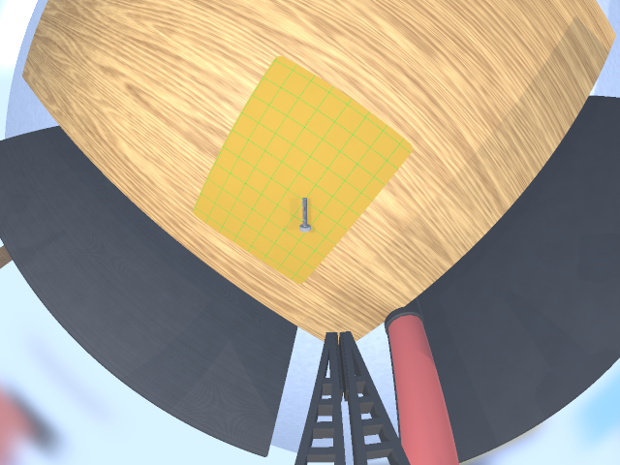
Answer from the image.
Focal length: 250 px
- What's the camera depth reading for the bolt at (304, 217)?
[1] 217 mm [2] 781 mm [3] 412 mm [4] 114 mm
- 3
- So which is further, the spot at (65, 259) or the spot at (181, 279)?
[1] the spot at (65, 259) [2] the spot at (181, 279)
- 2
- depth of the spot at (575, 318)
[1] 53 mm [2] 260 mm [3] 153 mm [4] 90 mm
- 2
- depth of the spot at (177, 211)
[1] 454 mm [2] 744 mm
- 1
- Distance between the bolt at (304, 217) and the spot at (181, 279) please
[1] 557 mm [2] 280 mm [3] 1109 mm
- 1
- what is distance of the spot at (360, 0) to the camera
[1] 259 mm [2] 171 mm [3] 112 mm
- 1
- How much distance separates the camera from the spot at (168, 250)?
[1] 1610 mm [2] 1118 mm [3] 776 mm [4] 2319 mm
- 3
